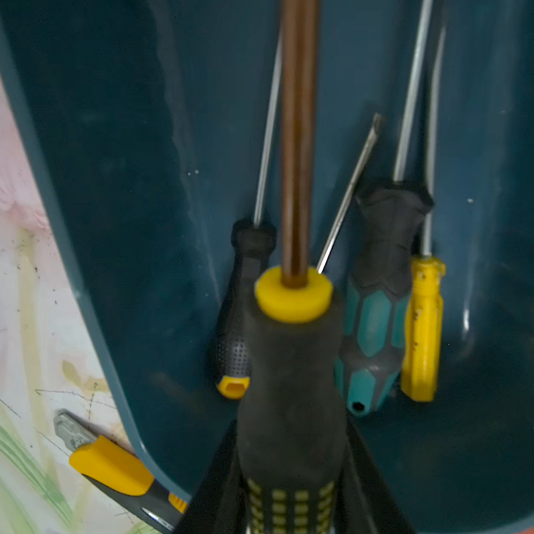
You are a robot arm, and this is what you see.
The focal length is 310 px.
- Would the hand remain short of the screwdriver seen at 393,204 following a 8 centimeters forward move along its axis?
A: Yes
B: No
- B
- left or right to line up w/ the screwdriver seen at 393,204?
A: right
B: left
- A
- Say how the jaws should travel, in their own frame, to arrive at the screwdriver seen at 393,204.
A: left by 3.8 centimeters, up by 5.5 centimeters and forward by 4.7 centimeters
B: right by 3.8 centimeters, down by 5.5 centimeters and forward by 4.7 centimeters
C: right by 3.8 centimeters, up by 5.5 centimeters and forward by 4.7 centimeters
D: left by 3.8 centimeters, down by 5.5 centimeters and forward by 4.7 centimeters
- C
